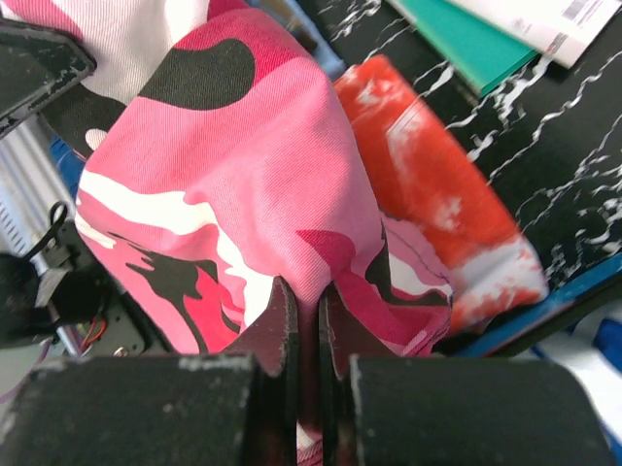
From where the picture was taken, the spot at (591,55) is about 29.9 centimetres away.
Going straight from the spot at (481,77) to the spot at (591,55) covers 8.5 centimetres.
The distance of the spot at (71,156) from the spot at (245,111) is about 37.0 centimetres.
The distance from the spot at (523,30) to the spot at (385,110) is 12.0 centimetres.
The distance between the lens and the spot at (71,156) is 41.4 centimetres.
